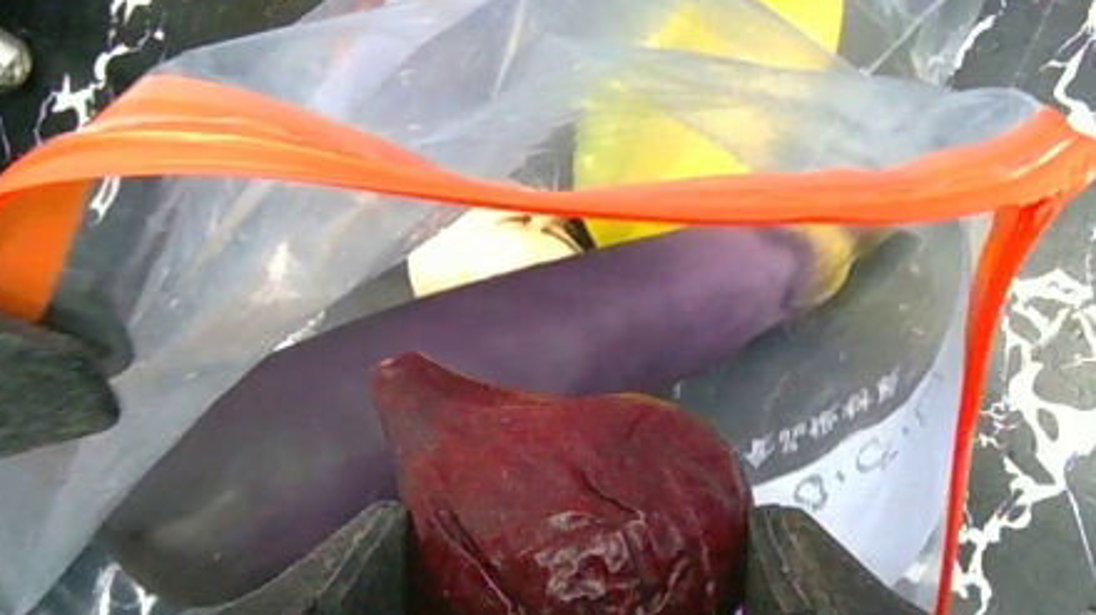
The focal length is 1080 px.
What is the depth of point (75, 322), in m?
0.108
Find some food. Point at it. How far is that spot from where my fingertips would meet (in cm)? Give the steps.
Where the fingertips would meet: at (581, 527), depth ≈ 14.9 cm
Food: at (576, 496), depth ≈ 13.1 cm
Ahead = object depth − fingertip depth = 13.1 − 14.9 = -1.8 cm
Right of the fingertips ≈ 0.0 cm
Down from the fingertips ≈ -0.6 cm
Total distance = √(ahead² + right² + down²) = √((-1.8)² + 0.0² + (-0.6)²) = 1.9 cm
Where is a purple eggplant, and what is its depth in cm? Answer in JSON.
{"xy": [599, 322], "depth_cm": 16.5}
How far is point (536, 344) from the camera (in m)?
0.164
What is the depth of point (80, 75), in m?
0.408
